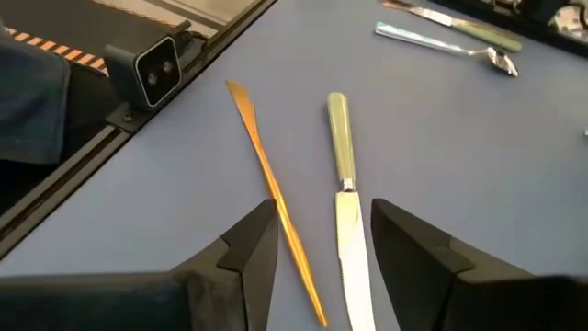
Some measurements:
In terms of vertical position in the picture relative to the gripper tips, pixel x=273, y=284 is further down.
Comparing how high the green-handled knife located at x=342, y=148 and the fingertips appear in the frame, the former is higher.
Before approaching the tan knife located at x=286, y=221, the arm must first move 2 centimeters left and 6 centimeters down.
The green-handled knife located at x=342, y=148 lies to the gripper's right.
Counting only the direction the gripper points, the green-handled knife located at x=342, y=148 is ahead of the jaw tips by 15 centimeters.
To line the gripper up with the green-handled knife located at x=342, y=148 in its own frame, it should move 3 centimeters right and 2 centimeters down.
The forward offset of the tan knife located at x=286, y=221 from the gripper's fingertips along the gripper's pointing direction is 9 centimeters.
